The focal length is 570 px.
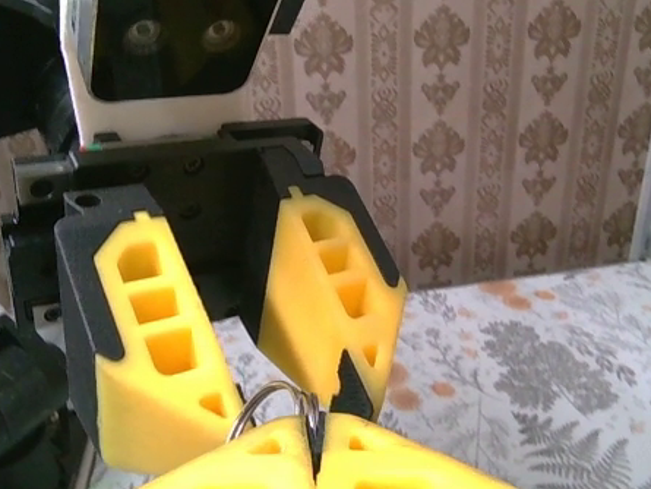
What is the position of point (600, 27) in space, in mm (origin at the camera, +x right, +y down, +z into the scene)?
(338, -267, 699)

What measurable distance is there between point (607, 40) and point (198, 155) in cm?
70.9

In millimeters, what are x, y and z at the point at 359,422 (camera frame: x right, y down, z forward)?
(5, 27, 87)

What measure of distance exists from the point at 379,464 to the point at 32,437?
401mm

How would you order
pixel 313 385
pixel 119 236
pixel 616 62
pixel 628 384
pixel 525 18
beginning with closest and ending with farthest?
pixel 119 236 < pixel 313 385 < pixel 628 384 < pixel 525 18 < pixel 616 62

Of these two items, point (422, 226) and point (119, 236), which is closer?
point (119, 236)

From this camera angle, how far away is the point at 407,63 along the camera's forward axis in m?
0.675

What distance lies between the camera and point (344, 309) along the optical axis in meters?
0.142

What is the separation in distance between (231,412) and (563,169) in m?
0.750

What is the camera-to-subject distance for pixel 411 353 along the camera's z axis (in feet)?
1.958

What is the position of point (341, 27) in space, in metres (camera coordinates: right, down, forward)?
(0.018, -0.248, 0.644)

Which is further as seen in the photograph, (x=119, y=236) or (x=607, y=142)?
(x=607, y=142)

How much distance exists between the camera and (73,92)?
5.70 inches

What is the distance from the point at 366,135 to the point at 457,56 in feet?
0.468

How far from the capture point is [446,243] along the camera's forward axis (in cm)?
78.5

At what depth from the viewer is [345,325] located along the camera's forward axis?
0.456 ft

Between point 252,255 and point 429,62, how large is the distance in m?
0.565

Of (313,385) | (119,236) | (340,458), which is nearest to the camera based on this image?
(340,458)

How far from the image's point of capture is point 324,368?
147 mm

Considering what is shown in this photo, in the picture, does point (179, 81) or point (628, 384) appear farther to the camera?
point (628, 384)

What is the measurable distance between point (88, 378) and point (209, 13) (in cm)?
8.7

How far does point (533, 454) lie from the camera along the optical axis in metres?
0.467

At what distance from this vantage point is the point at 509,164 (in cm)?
75.4
